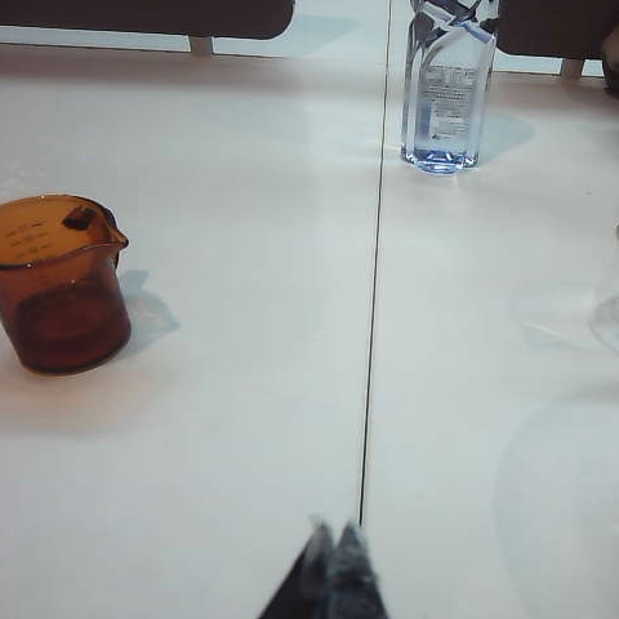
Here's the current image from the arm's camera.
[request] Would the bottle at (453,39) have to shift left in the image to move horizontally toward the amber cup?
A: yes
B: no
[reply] A: yes
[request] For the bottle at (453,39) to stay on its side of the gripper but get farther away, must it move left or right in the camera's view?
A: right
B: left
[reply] A: right
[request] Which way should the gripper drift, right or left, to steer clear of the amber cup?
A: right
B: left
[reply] A: right
